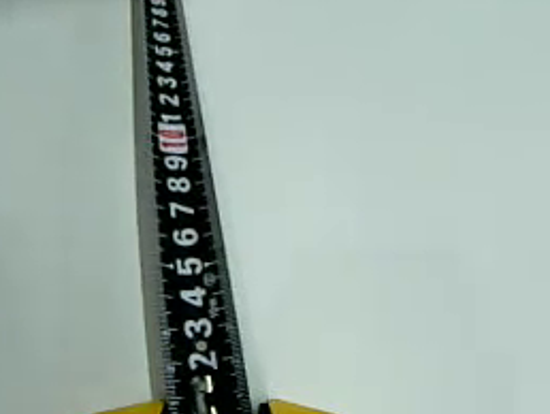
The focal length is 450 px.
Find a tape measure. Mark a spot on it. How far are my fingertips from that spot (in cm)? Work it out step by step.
Where the fingertips would meet: pixel (230, 385), depth ~ 12.5 cm
Tape measure: pixel (190, 297), depth ~ 13.4 cm
Forward = object depth - fingertip depth = 13.4 - 12.5 = 0.9 cm
Right of the fingertips ~ -1.2 cm
Down from the fingertips ~ -2.6 cm
Distance = sqrt(forward**2 + right**2 + down**2) = sqrt(0.9**2 + (-1.2)**2 + (-2.6)**2) = 3.0 cm
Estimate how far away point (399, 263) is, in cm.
15.8
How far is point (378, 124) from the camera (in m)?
0.19
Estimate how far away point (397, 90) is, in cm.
20.5
